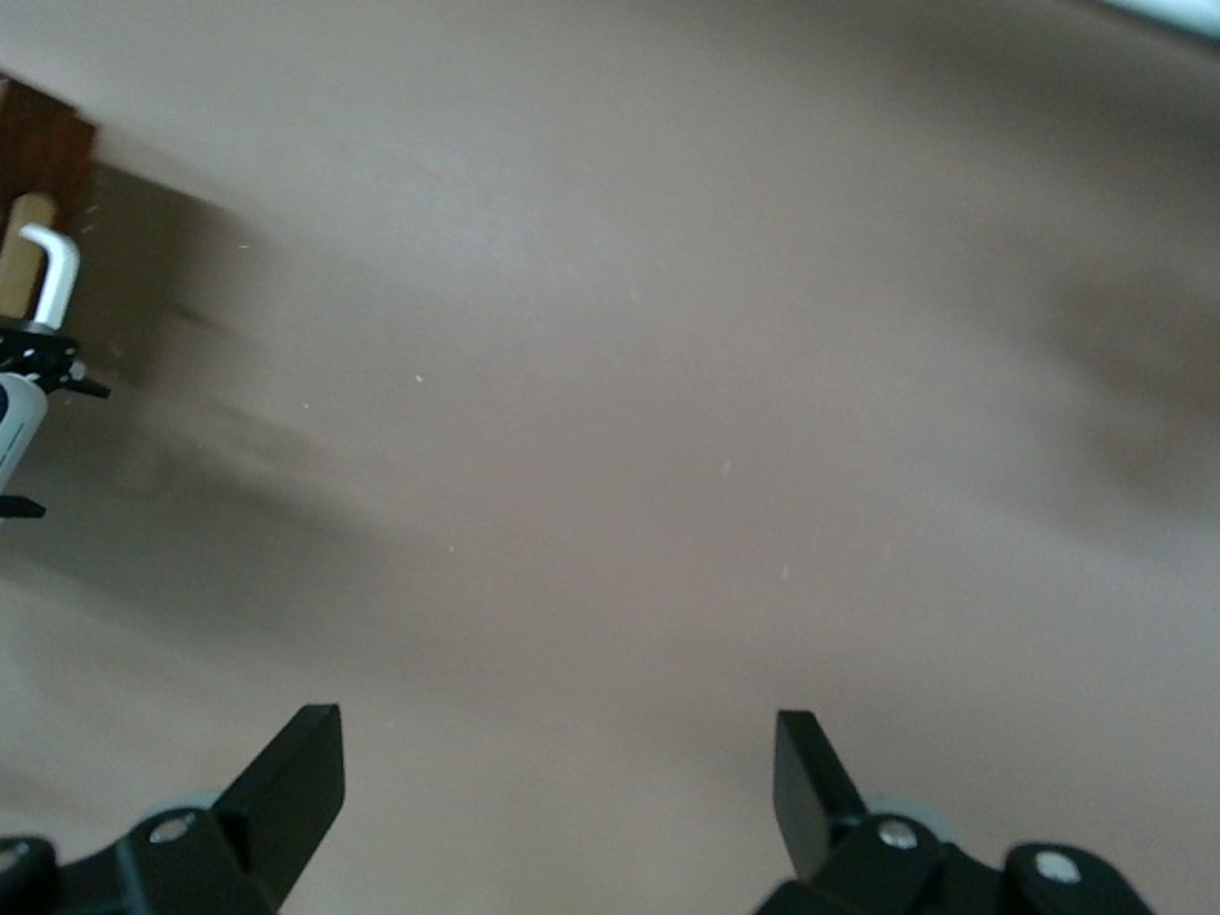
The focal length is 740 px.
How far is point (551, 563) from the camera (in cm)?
62.2
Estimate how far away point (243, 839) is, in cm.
11.3
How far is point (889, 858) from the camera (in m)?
0.099
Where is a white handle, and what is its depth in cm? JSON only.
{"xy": [61, 248], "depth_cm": 50.6}
